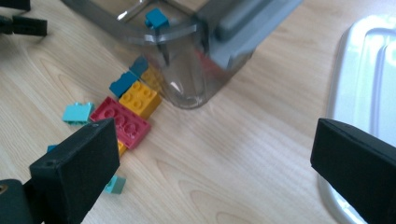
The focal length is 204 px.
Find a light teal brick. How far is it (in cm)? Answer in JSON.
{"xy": [78, 112], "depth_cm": 22.3}
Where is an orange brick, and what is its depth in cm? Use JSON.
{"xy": [140, 99], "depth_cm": 21.6}
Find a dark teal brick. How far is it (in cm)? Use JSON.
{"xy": [123, 82], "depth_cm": 23.3}
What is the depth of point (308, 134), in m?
0.198
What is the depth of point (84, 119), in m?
0.218
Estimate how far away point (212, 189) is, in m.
0.188
